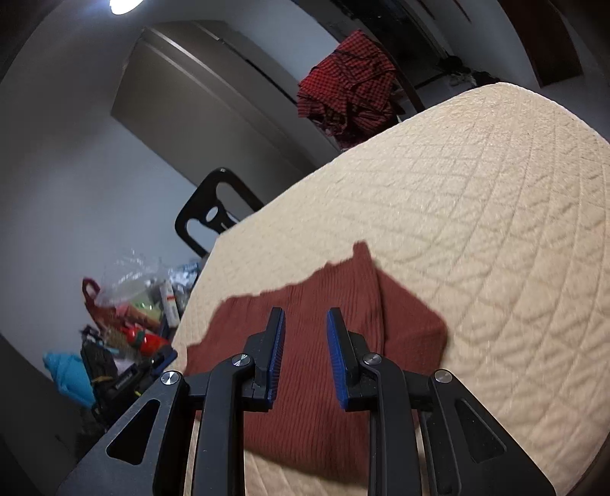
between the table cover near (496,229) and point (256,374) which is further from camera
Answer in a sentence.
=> It would be the table cover near (496,229).
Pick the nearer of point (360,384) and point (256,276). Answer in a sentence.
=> Point (360,384) is the nearer one.
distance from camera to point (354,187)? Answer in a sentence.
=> It's about 13.2 in away.
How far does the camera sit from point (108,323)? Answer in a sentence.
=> It's about 24.7 in away.
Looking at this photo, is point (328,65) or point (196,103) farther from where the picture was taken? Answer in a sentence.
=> The more distant is point (196,103).
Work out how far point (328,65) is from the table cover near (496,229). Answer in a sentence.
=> I'd say 35.4 in.
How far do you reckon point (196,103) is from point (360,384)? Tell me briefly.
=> About 45.7 in.
